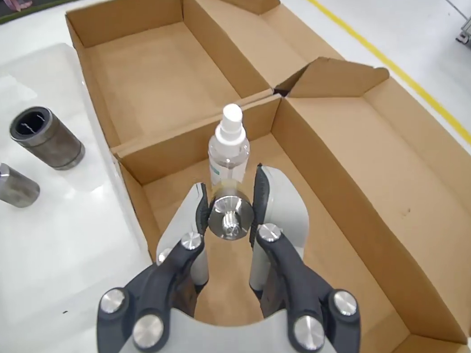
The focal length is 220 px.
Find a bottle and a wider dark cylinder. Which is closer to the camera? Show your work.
Bottle: pixel (228, 149), depth ≈ 18.1 cm
Wider dark cylinder: pixel (37, 121), depth ≈ 24.9 cm
Depths: 18.1 < 24.9
Answer: bottle
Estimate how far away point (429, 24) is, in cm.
168.4
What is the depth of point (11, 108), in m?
0.274
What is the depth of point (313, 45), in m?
0.434
